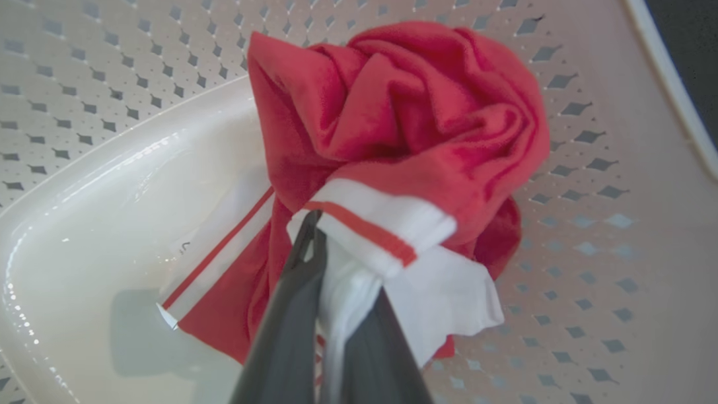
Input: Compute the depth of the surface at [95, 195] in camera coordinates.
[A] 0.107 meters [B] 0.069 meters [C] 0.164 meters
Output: C
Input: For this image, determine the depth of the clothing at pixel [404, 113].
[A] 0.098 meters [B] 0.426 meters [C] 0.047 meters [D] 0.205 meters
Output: A
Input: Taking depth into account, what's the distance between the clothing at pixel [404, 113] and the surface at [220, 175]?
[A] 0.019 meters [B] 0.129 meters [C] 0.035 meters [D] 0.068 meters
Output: B
